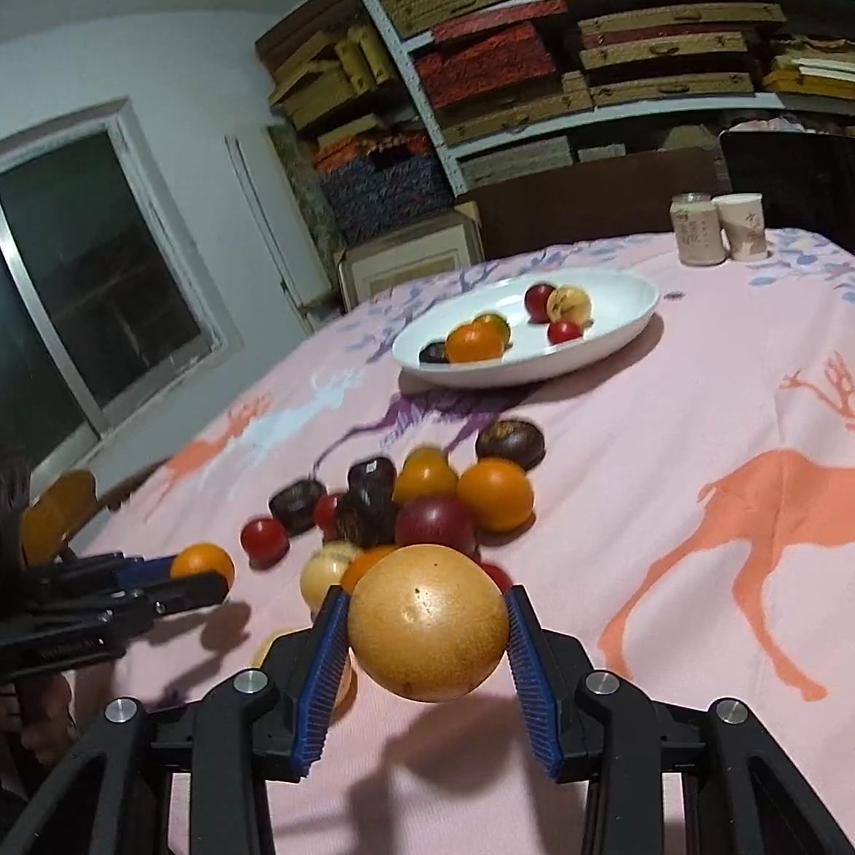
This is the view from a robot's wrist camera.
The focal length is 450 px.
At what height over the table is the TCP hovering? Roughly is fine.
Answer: Roughly 51 mm
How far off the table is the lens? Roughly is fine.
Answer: Roughly 149 mm
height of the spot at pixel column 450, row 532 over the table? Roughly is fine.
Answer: Roughly 21 mm
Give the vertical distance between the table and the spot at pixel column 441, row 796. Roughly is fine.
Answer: Roughly 0 mm
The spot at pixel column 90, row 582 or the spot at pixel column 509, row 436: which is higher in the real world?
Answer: The spot at pixel column 90, row 582
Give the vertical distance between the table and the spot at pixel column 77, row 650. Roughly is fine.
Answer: Roughly 76 mm
